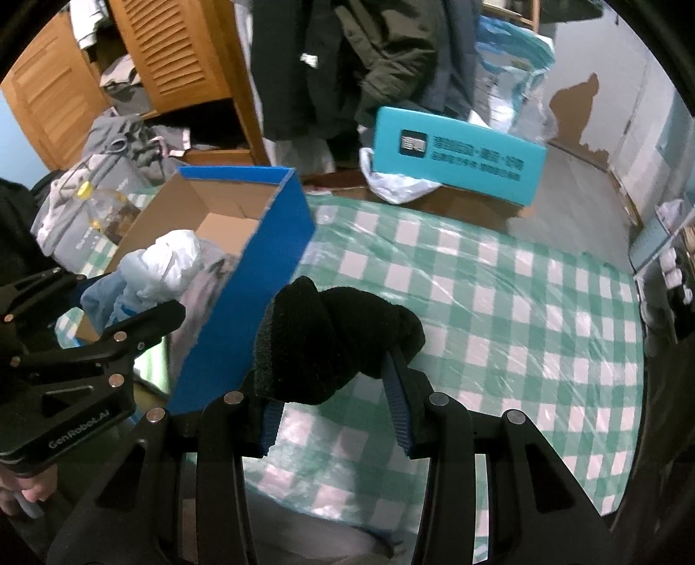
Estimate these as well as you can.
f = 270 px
Question: Which has the lower depth value, the surface at (520,409) or the surface at (148,164)?
Answer: The surface at (520,409)

Question: Find the distance between the surface at (148,164) and the surface at (237,78). Give it in cm. A rough figure will do.
Answer: Approx. 50cm

Question: What's the range from the camera to the surface at (221,437) (cm)? A rough figure will do.
Answer: Approx. 6cm

Question: What's the depth of the surface at (334,70) in this frame (cm)? A rough figure will do.
Answer: Approx. 42cm

Question: Q: distance between the surface at (386,124) and the surface at (334,70) (cm)? A rough figure will do.
Answer: Approx. 17cm

